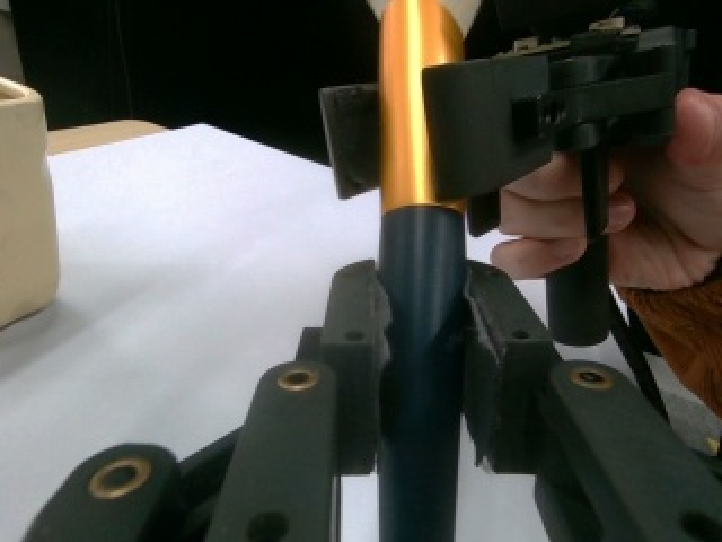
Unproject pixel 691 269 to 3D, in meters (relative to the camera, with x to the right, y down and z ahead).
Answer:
(0.144, 0.000, 0.208)

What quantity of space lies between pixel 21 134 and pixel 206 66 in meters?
1.05

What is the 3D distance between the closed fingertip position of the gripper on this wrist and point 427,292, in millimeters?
34

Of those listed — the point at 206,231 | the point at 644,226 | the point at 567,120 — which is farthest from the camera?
the point at 206,231

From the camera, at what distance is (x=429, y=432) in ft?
0.26

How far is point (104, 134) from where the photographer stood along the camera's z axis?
0.56 meters

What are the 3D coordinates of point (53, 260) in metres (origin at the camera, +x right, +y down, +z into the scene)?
(-0.153, -0.005, 0.245)

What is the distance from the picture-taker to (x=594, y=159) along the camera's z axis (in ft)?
0.44

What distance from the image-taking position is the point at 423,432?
0.08m

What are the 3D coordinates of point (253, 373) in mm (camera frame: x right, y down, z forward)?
(-54, 52, 249)

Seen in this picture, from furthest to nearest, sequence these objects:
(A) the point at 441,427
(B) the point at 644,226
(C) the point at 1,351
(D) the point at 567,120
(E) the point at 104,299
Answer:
1. (E) the point at 104,299
2. (C) the point at 1,351
3. (B) the point at 644,226
4. (D) the point at 567,120
5. (A) the point at 441,427

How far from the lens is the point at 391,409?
81 mm

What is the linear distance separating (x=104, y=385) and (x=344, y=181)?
0.576 feet

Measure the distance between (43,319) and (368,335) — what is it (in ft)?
0.79

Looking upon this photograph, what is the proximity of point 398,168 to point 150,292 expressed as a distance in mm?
242

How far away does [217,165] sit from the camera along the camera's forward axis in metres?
0.49

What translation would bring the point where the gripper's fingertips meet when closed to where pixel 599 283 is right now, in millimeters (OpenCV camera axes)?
(84, -3, 81)

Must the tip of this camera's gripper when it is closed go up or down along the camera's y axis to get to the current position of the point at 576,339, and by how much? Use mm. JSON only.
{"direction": "down", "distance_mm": 21}

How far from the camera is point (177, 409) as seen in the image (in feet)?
0.72

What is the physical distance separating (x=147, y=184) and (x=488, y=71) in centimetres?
38.3

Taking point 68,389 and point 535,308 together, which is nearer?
point 68,389

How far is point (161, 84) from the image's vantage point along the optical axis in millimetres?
1243

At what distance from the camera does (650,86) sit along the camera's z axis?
133 millimetres

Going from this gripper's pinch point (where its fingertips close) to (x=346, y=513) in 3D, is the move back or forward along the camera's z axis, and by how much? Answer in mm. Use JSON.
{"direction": "forward", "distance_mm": 80}

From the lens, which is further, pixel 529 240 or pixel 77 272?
pixel 77 272

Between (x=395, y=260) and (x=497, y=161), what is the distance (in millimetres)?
32

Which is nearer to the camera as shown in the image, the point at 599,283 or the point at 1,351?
the point at 599,283
